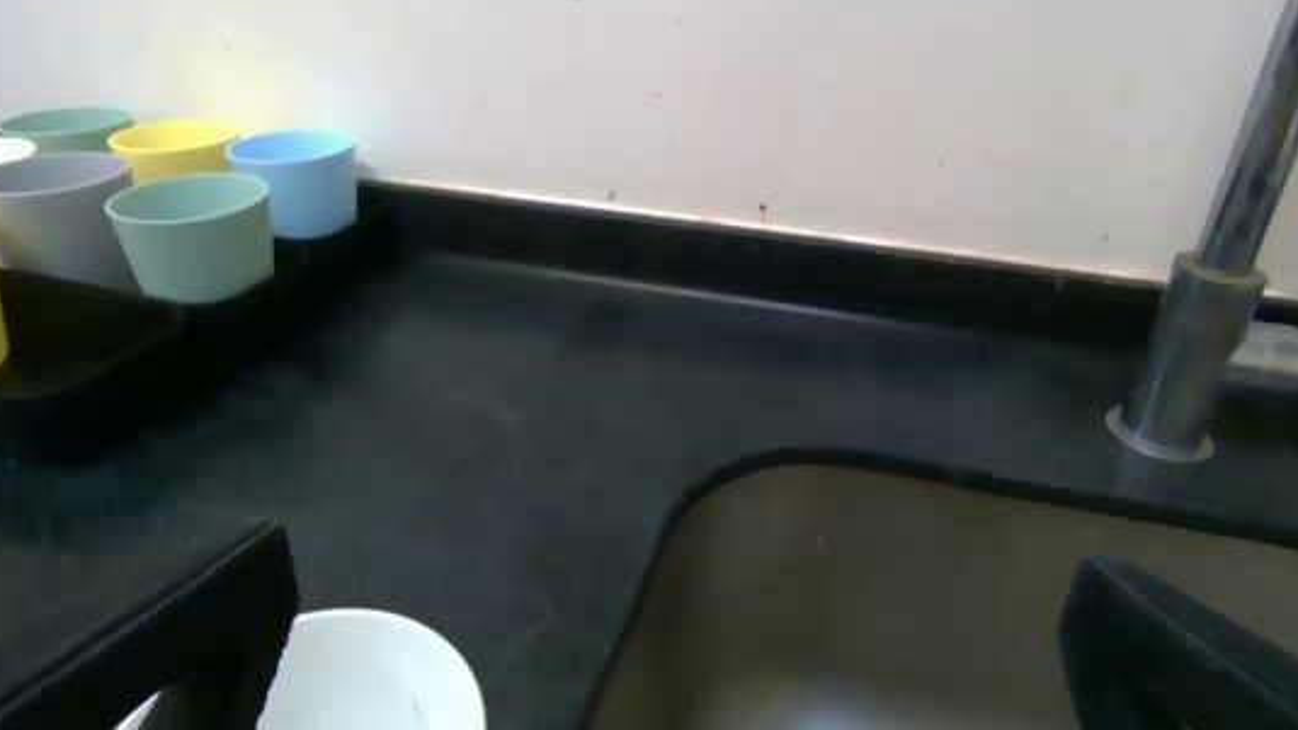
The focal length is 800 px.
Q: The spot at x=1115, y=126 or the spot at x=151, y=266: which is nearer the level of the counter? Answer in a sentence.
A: The spot at x=151, y=266 is lower.
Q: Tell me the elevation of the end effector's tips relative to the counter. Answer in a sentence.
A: The tips are 16 centimeters up.
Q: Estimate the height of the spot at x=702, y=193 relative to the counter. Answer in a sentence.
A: Its height is 6 centimeters.
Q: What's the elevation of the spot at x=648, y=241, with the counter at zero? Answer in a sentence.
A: Its height is 3 centimeters.
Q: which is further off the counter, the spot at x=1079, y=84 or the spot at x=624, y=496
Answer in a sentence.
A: It's the spot at x=1079, y=84.
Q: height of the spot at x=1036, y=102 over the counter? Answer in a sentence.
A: It's 13 centimeters up.
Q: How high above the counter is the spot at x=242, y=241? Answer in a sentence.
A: It's 7 centimeters up.
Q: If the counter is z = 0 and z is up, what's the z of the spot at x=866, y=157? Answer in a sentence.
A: Its height is 10 centimeters.
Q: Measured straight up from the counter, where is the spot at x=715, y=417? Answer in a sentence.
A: Its height is 0 centimeters.
